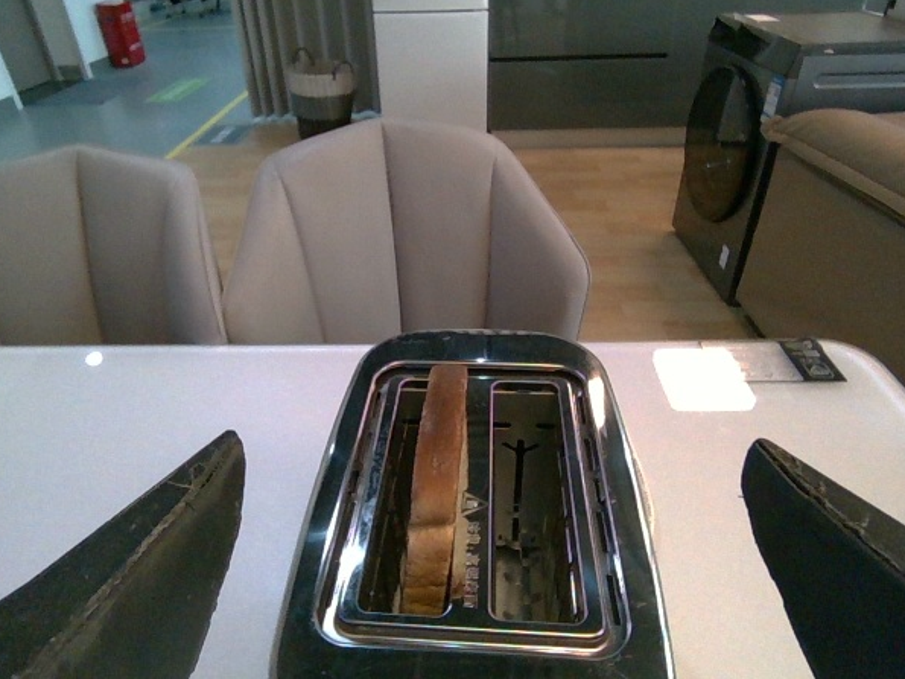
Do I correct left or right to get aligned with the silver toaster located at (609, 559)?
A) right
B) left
A
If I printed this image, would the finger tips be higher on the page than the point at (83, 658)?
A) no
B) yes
B
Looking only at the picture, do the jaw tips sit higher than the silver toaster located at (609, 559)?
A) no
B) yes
B
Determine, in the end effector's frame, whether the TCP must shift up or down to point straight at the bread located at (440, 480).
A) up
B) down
B
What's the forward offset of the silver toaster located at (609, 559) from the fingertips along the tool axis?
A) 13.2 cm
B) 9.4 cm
B
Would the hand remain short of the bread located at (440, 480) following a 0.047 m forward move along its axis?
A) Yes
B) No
A
